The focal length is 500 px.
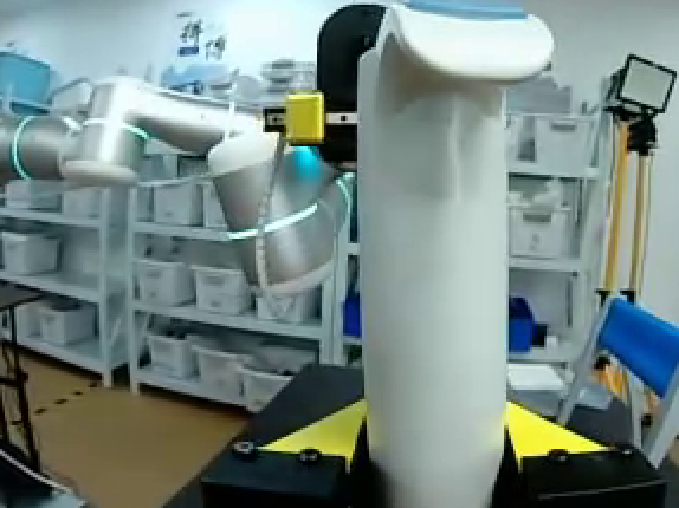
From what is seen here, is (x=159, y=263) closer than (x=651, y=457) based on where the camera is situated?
No

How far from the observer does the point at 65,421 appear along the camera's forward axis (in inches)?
85.42

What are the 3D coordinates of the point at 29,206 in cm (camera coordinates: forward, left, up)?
(287.0, 210.4, 27.3)

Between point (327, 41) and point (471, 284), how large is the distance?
0.293 meters

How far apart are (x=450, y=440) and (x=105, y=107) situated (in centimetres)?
82.8

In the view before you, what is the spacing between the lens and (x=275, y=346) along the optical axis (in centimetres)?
270.2

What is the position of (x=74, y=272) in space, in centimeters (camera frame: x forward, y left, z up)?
(325.5, 193.6, -15.6)

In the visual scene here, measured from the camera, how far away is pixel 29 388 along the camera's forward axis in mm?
2457

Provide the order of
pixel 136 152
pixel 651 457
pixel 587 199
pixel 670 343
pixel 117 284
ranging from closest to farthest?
pixel 651 457 < pixel 670 343 < pixel 136 152 < pixel 587 199 < pixel 117 284

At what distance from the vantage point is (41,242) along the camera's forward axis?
297.3 centimetres

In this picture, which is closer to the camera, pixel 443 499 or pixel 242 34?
pixel 443 499

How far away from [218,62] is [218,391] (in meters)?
1.960

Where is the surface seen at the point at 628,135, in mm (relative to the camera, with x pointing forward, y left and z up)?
(1779, -1183, 492)

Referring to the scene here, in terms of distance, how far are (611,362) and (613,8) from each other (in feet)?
6.706

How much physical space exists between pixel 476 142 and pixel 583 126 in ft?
7.319

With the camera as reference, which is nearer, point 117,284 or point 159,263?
point 159,263

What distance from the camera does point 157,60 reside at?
10.074 ft

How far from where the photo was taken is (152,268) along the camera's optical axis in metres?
2.536

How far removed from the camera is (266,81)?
7.777 feet

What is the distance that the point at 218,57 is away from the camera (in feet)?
9.703

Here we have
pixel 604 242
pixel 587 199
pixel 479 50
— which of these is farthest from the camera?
pixel 587 199

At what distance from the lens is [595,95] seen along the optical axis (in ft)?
7.948

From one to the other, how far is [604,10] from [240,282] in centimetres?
254.5
